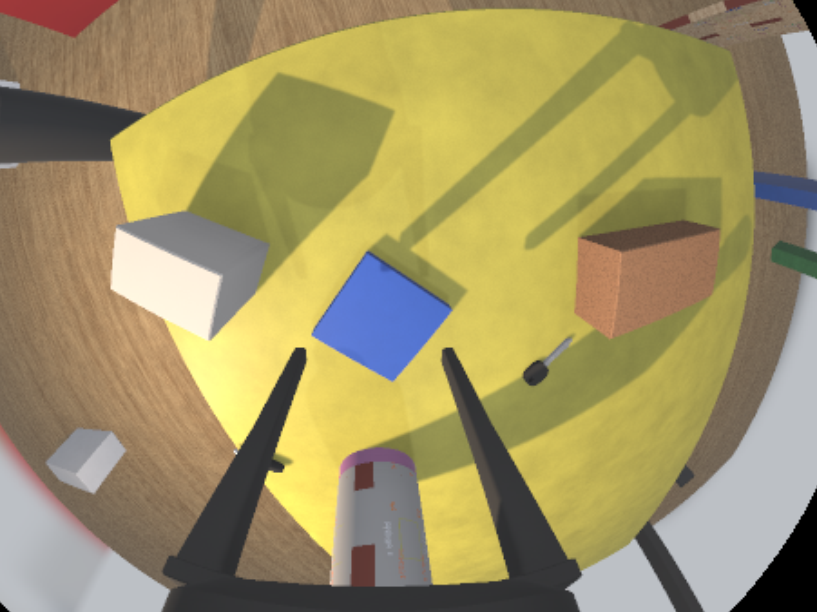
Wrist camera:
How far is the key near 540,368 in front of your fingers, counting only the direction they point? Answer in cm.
About 4.4 cm.
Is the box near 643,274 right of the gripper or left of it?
That's right.
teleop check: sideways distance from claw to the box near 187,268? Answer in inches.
About 3.0 in to the left, I think.
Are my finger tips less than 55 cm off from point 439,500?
Yes.
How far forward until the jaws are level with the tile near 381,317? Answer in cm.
3.6 cm or so.
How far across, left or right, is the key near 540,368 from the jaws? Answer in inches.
Looks like 4.8 in to the right.
